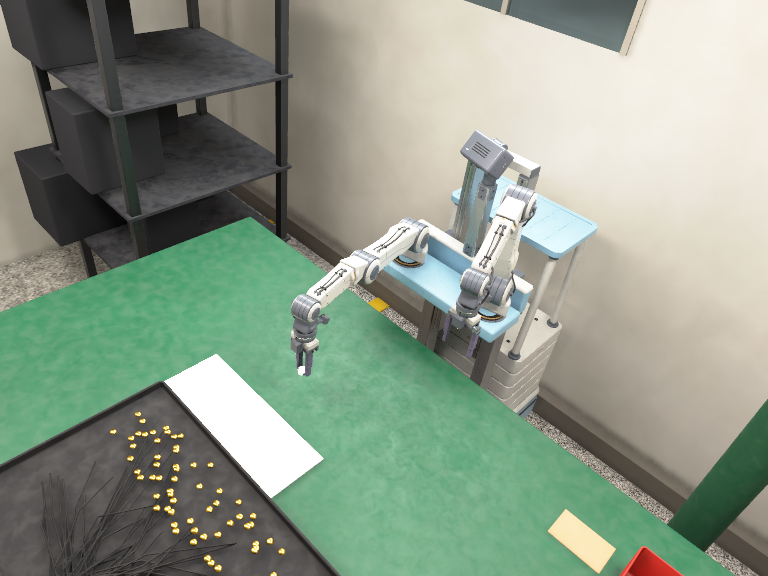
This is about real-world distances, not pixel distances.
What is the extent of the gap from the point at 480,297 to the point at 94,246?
2145mm

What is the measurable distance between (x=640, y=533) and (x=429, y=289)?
0.97m

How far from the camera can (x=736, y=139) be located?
1.92 metres

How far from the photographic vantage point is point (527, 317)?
7.401 feet

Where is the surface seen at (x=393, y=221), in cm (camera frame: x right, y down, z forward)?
(5.3, -36.9, 326.0)

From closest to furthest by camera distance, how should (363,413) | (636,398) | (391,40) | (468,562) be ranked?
(468,562) → (363,413) → (636,398) → (391,40)

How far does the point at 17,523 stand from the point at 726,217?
2334mm

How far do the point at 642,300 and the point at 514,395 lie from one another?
662 mm

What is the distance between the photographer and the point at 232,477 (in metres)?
1.64

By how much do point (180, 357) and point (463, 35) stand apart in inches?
68.06

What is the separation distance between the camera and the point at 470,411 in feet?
6.32

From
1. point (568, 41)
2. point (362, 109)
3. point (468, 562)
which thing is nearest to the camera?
point (468, 562)

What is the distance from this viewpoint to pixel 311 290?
65.08 inches

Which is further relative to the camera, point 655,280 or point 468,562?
point 655,280

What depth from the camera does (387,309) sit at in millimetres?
3462

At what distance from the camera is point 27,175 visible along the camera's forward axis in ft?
9.16

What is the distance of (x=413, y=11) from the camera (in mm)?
2612

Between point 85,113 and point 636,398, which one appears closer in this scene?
point 85,113

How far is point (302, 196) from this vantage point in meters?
3.78

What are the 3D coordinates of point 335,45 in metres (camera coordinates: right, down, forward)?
(-0.251, -1.253, 3.035)

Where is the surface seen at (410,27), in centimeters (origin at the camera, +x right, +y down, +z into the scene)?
(12.0, -117.8, 265.7)

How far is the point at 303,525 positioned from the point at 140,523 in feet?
1.35
